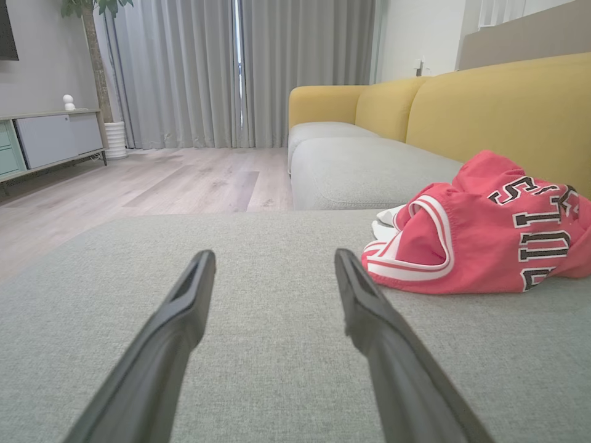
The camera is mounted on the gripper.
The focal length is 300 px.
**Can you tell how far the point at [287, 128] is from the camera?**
3.74 m.

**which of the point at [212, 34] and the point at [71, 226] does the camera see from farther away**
The point at [212, 34].

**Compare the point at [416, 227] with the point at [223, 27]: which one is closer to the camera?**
The point at [416, 227].

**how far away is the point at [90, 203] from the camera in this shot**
1.70 m.

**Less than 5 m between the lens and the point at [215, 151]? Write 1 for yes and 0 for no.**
1

